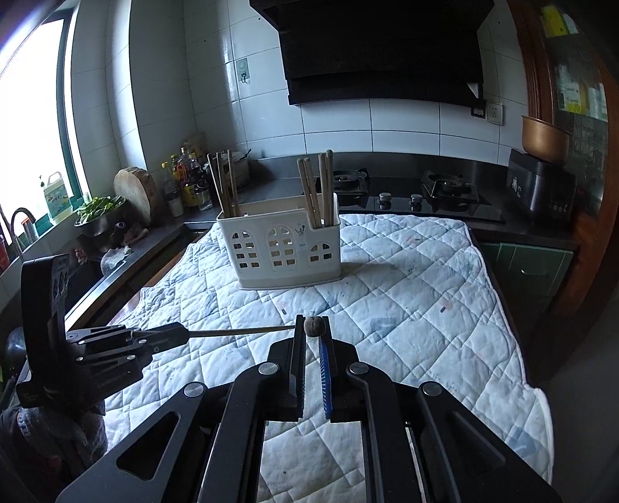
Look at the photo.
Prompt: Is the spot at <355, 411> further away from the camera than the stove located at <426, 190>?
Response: nope

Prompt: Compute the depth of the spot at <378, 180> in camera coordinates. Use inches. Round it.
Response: approx. 39 in

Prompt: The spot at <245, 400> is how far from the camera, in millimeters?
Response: approx. 64 mm

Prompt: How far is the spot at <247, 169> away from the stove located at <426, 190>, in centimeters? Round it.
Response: approx. 87 cm

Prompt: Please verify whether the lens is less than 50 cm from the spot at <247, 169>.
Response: nope

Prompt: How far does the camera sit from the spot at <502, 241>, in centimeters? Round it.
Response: approx. 56 cm

